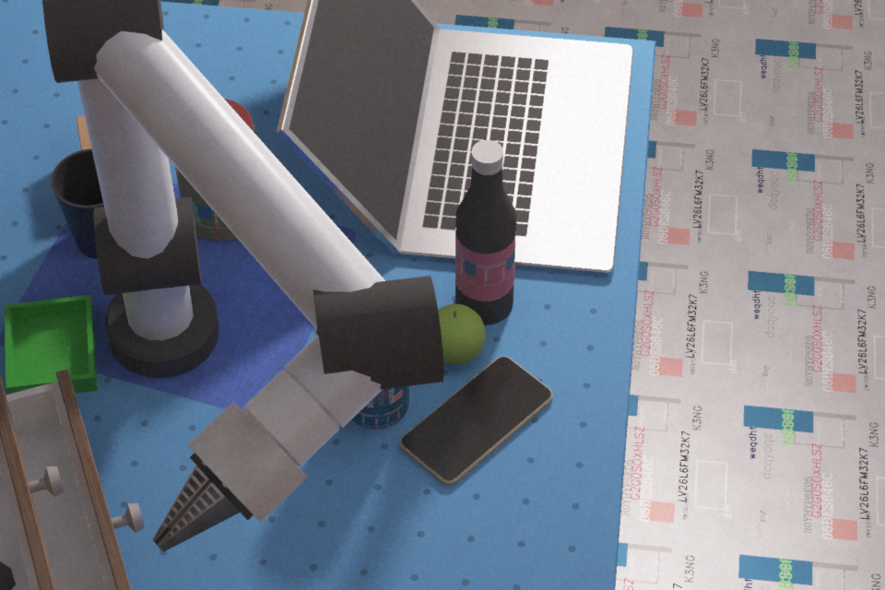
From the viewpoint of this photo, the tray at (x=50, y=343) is 2.09 metres away.
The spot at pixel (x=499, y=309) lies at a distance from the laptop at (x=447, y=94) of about 0.32 metres.
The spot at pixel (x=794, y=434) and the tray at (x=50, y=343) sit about 1.25 metres from each other.
